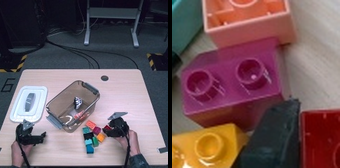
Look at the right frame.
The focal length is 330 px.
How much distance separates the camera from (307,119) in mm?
95

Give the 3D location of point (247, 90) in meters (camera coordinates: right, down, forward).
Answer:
(-0.002, 0.002, 0.110)

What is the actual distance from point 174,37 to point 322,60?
0.197 ft

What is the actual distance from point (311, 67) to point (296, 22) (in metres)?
0.024

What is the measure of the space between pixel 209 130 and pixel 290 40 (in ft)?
0.164

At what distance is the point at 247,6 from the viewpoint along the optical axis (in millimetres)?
130

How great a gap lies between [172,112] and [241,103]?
1.86 inches

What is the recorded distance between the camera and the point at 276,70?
11.0 centimetres

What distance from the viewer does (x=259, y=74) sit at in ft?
0.347

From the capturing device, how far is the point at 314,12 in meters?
0.148

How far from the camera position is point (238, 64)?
10.9cm

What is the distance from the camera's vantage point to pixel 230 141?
0.112 meters

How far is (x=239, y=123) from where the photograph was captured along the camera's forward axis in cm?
12.1

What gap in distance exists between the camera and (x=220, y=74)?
0.374 ft

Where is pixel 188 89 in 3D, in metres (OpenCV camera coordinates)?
(-0.020, 0.002, 0.112)

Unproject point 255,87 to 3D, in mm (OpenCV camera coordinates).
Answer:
(0, 1, 108)
